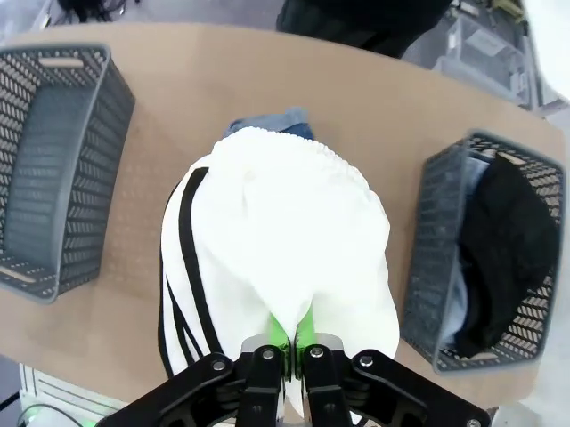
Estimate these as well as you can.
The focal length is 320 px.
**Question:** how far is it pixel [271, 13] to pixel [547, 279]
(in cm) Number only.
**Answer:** 153.8

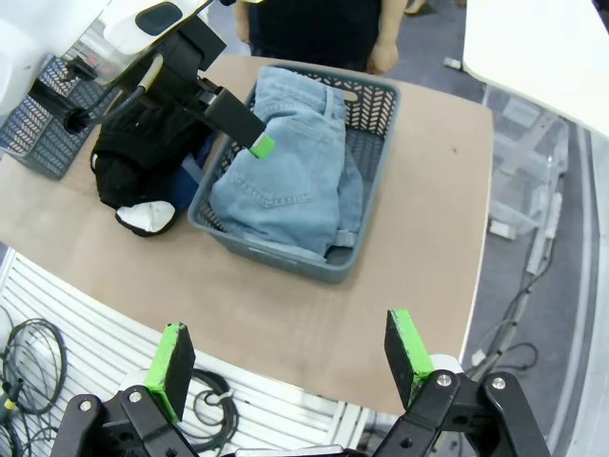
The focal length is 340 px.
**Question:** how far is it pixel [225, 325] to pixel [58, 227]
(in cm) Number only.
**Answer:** 43.0

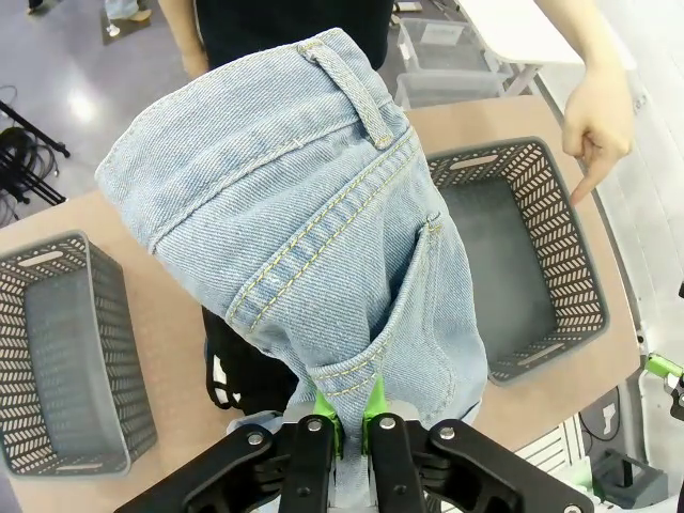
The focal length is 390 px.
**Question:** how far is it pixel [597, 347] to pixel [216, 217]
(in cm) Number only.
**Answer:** 70.9

